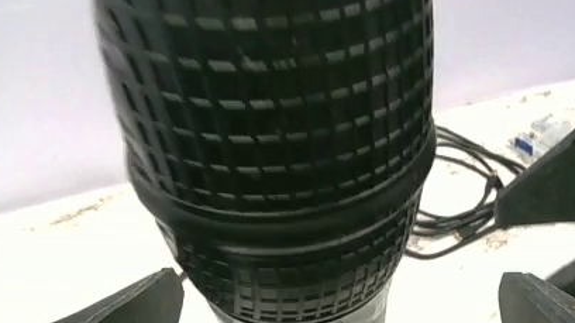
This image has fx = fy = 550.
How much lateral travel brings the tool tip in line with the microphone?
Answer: 0.6 centimetres left
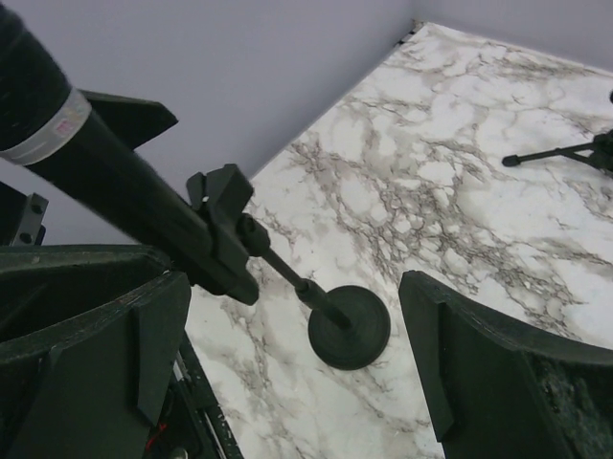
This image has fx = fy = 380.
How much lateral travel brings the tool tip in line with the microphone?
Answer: 8.5 centimetres left
